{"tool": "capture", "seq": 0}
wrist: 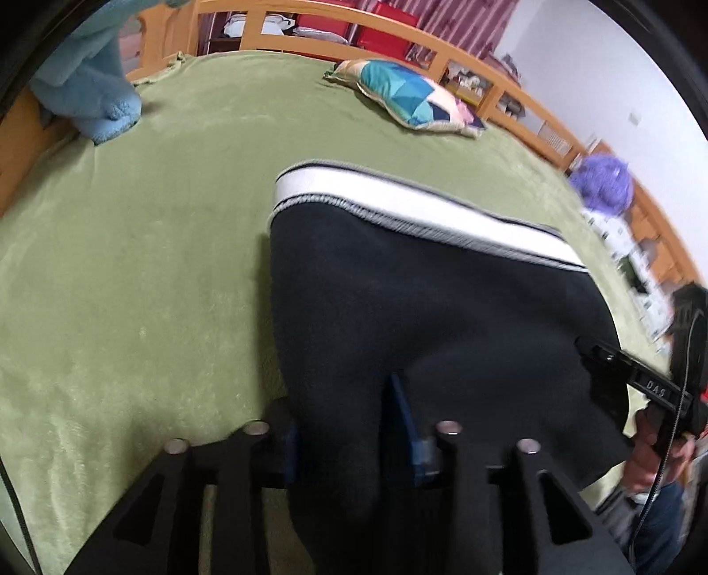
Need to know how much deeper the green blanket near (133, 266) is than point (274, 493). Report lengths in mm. 40
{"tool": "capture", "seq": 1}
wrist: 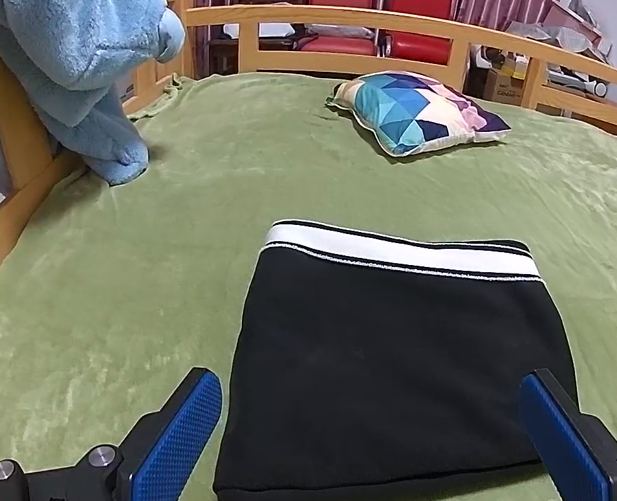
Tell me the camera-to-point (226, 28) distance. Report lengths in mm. 1821
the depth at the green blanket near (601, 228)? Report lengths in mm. 612
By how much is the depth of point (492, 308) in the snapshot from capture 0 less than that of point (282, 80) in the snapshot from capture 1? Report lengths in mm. 950
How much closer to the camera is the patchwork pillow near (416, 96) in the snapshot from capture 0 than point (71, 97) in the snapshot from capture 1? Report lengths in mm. 104
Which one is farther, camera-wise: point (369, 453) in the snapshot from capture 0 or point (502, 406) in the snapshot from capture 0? point (502, 406) in the snapshot from capture 0
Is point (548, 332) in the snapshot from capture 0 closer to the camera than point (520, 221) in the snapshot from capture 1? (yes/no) Yes
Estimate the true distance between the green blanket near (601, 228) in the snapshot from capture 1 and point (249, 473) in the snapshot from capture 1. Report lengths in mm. 733
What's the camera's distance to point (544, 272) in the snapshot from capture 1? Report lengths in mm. 504
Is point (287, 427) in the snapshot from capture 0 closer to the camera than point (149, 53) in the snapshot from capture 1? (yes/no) Yes
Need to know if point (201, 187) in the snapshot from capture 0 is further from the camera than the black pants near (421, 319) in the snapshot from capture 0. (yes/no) Yes
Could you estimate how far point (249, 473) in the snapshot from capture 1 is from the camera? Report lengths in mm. 250
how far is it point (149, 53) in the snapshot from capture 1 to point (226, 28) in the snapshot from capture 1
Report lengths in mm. 1507
